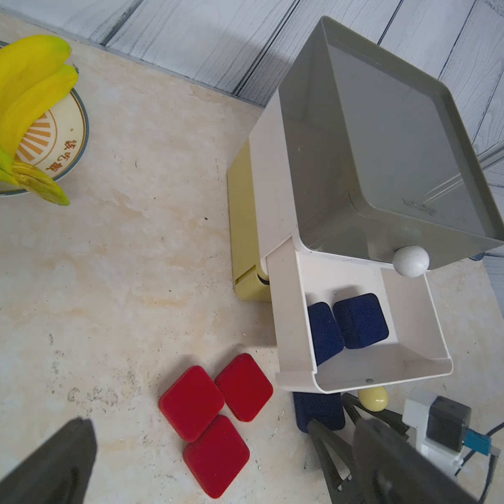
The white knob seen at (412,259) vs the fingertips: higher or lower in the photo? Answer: The white knob seen at (412,259) is higher in the photo.
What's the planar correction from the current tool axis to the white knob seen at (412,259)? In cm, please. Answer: The gripper should go 17.7 centimeters right and 2.1 centimeters down.
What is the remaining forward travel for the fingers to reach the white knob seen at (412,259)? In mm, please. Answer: Around 167 millimeters forward.
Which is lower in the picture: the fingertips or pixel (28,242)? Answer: The fingertips are lower in the picture.
